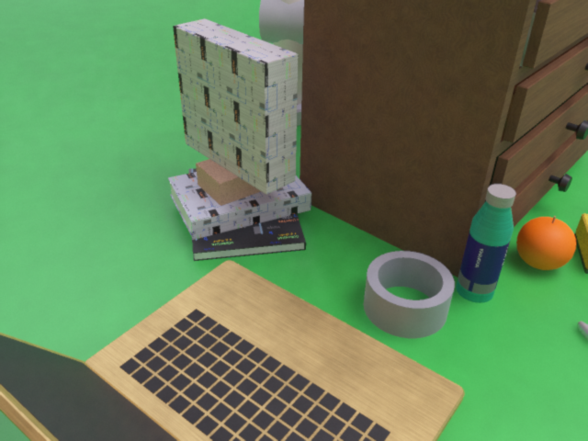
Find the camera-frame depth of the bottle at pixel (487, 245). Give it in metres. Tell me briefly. Roughly 0.643 m from the viewpoint.
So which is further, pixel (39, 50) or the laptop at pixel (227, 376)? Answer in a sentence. Pixel (39, 50) is more distant.
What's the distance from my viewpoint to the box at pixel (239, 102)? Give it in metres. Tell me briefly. Approximately 0.699 m.
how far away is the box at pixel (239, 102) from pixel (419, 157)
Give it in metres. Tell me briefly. Looks like 0.234 m.
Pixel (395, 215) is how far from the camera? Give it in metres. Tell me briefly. Roughly 0.757 m.
